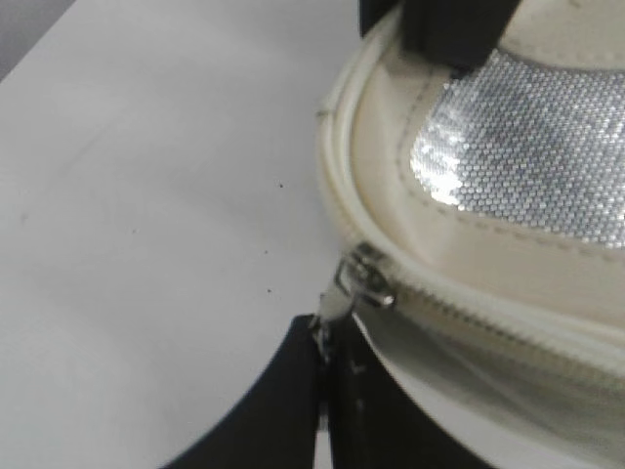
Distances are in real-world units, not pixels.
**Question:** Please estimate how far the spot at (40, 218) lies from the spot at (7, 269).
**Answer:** Approx. 2.9 cm.

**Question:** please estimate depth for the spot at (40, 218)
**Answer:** Approx. 24.8 cm.

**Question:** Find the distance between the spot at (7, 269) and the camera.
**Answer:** Approx. 23.9 cm.

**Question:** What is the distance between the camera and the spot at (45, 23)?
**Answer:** Approx. 32.2 cm.

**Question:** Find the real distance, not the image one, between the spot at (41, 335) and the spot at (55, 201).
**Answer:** Approx. 6.9 cm.

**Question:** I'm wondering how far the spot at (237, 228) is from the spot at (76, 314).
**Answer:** Approx. 8.3 cm.

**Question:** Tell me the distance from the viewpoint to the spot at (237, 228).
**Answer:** Approx. 22.9 cm.

